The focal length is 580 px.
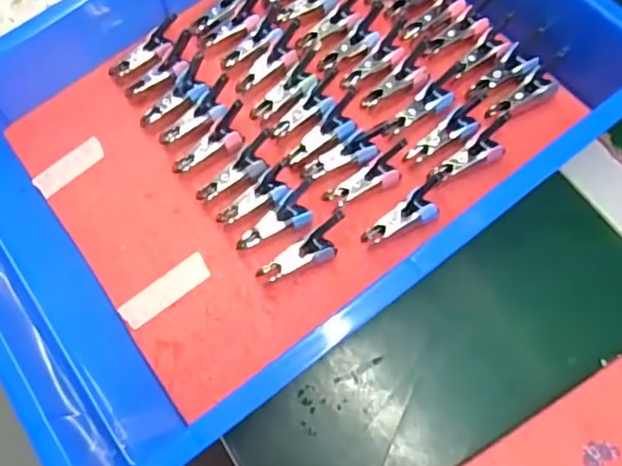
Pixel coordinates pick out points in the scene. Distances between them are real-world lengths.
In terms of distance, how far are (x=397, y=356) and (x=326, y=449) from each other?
74 mm

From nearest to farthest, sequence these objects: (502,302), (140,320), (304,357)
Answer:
(304,357) < (140,320) < (502,302)

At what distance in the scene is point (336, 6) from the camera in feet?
1.430

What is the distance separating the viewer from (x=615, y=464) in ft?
1.219

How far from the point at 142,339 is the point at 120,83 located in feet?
0.628

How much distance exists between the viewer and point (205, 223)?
0.396 m

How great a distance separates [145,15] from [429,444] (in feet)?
1.198

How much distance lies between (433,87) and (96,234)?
264mm

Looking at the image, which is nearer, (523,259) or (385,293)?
(385,293)

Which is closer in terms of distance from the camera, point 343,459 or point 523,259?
point 343,459

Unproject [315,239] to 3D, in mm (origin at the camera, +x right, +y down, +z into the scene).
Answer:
(2, 4, 388)

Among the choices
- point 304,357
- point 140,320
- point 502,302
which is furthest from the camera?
point 502,302

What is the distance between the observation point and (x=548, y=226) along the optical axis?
1.397 feet

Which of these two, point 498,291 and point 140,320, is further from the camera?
point 498,291

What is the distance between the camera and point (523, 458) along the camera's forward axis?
1.217 ft

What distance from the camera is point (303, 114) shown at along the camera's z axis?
0.409 metres

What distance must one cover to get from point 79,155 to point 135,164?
45 mm

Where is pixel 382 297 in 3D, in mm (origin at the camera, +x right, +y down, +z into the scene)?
(38, 34, 329)

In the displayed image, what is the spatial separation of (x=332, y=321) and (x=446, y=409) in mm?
120

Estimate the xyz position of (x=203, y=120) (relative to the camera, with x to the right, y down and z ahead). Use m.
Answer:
(-0.079, -0.082, 0.406)

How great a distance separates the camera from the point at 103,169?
0.409m

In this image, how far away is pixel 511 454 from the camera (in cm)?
37.1

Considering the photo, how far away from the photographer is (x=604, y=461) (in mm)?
372
